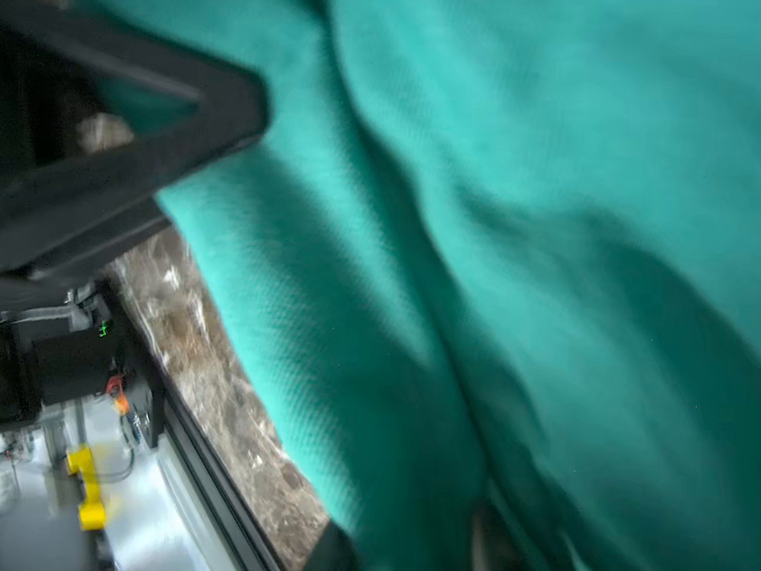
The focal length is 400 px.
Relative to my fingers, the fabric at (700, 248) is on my right.
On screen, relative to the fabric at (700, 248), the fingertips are lower.
